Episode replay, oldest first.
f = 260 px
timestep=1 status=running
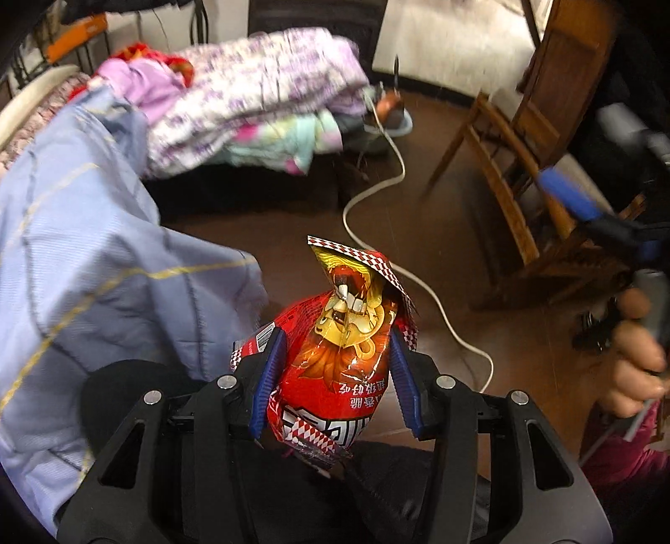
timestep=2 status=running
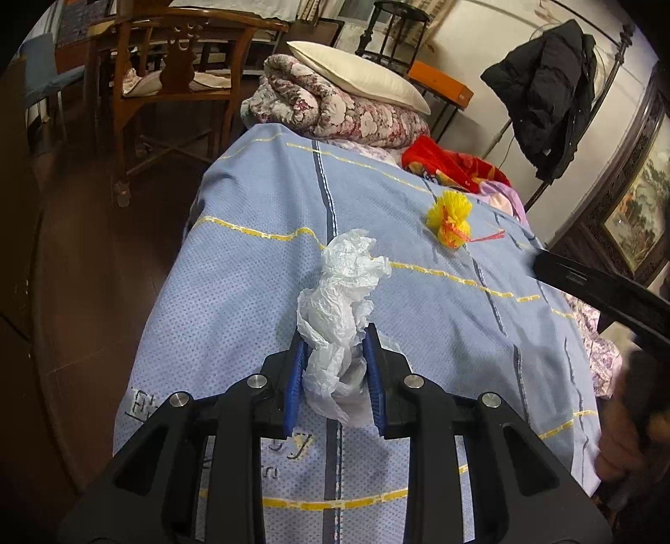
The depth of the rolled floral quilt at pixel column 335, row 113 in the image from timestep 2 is 70.9 centimetres.
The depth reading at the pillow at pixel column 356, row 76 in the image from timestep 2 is 73.3 centimetres.
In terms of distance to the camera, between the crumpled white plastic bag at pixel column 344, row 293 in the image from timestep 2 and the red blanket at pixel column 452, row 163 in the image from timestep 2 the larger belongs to the red blanket.
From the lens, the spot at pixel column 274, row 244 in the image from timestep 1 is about 71.0 centimetres away.
